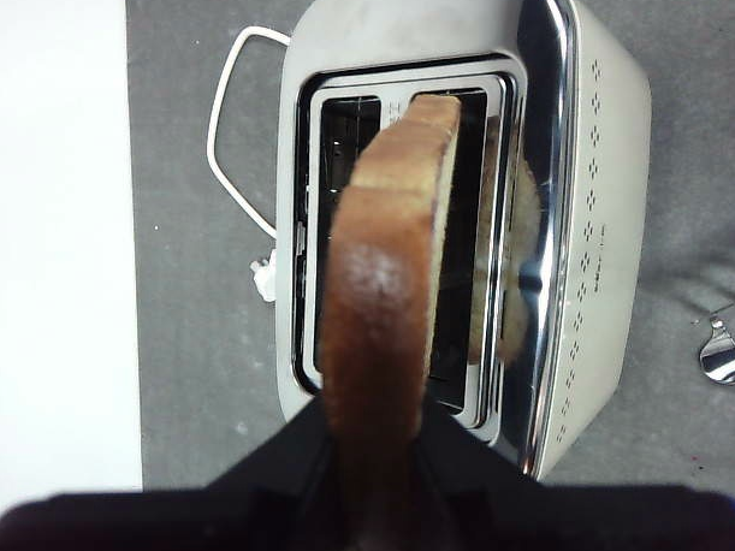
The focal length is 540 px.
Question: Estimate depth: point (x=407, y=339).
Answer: 8.4 cm

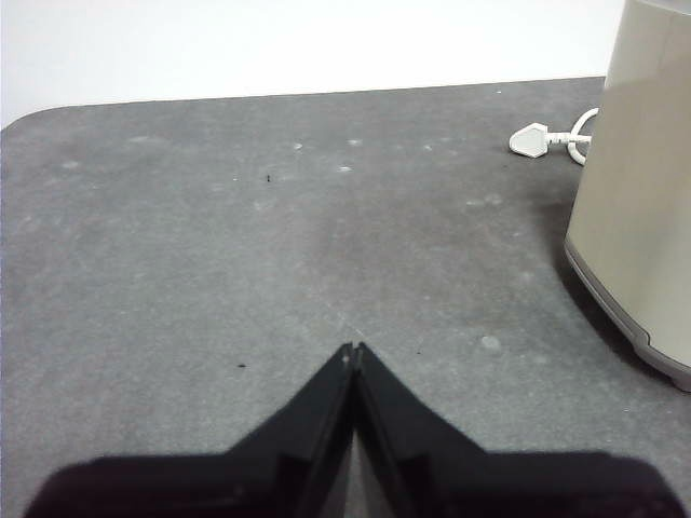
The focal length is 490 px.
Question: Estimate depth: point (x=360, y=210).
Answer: 42.6 cm

